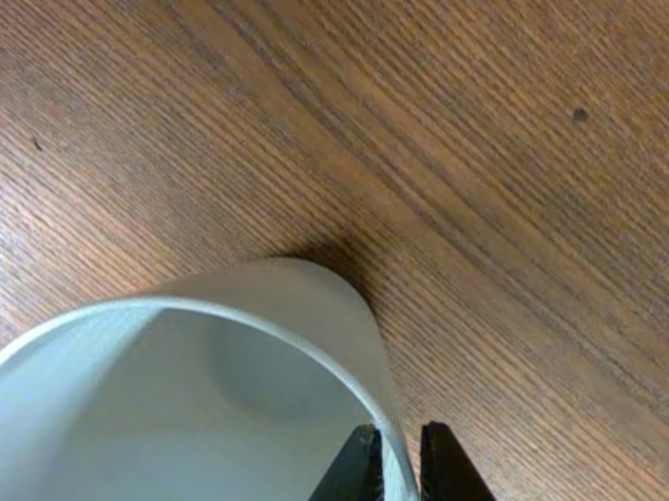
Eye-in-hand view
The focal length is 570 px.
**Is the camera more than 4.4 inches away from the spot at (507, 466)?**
yes

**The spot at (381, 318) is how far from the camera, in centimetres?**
17.0 centimetres

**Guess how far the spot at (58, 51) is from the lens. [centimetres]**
17.0 centimetres

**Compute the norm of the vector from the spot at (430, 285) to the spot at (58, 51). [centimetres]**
12.5 centimetres

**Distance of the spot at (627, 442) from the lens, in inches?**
6.5 inches

